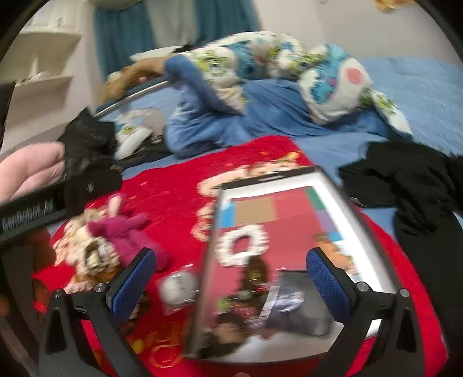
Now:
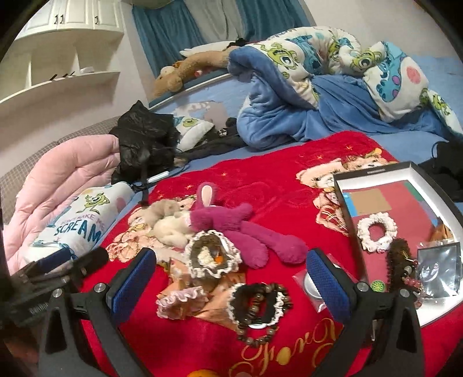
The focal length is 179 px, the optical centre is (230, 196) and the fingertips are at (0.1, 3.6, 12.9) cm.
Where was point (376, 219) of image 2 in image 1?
[245, 231]
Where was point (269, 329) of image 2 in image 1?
[130, 322]
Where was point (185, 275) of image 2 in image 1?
[79, 273]
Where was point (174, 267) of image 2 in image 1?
[78, 266]
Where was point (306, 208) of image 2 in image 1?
[190, 217]
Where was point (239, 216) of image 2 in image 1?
[131, 225]
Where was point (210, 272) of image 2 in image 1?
[88, 271]
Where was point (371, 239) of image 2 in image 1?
[232, 252]
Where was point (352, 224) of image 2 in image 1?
[214, 236]
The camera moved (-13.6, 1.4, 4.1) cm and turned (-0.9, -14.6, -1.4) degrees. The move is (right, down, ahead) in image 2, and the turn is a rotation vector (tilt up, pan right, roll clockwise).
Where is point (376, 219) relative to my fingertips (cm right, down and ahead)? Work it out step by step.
Match in image 1: (245, 231)
Lens distortion: too large to triangulate
Depth ≈ 20.2 cm
Right of the camera ≈ 22.1 cm
Down from the camera ≈ 3.3 cm
From the fingertips = (right, down, depth) - fingertips = (22.1, 3.3, 20.2) - (0.1, 3.6, 12.9) = (22.0, -0.3, 7.3) cm
Between the fingers? no
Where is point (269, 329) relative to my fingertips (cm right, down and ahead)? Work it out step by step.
Match in image 1: (130, 322)
Lens distortion: too large to triangulate
Depth ≈ 15.6 cm
Right of the camera ≈ 4.3 cm
Down from the camera ≈ 14.8 cm
From the fingertips = (right, down, depth) - fingertips = (4.3, 14.8, 15.6) - (0.1, 3.6, 12.9) = (4.2, 11.2, 2.7) cm
Between the fingers? no
